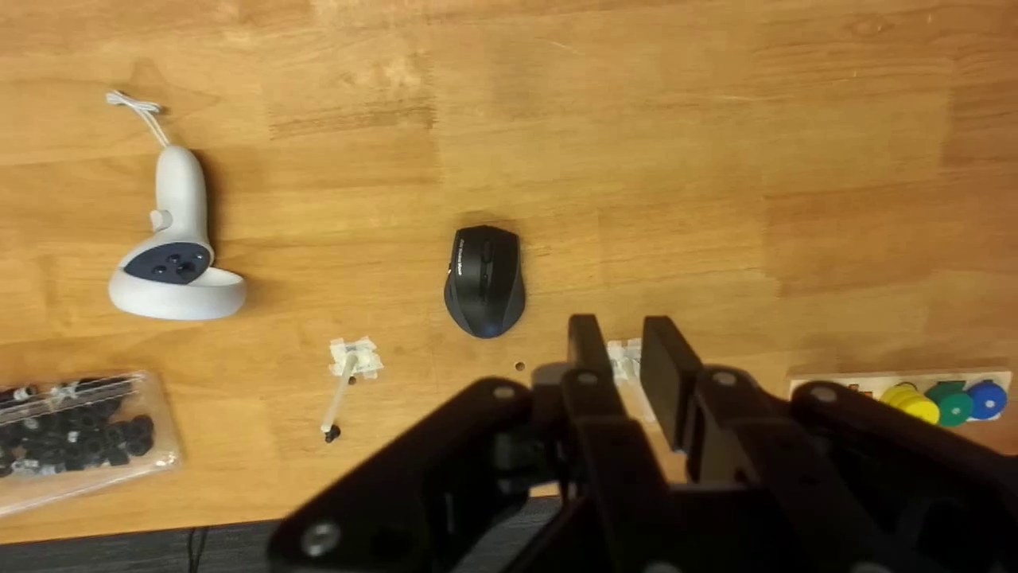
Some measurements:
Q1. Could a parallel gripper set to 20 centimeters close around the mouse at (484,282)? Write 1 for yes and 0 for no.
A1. 1

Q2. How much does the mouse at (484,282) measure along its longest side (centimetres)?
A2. 10.1 centimeters

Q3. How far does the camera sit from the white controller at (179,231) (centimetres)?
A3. 45.7 centimeters

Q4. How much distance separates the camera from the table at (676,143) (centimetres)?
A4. 48.3 centimeters

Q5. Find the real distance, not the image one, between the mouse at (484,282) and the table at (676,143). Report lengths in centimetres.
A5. 19.6 centimeters

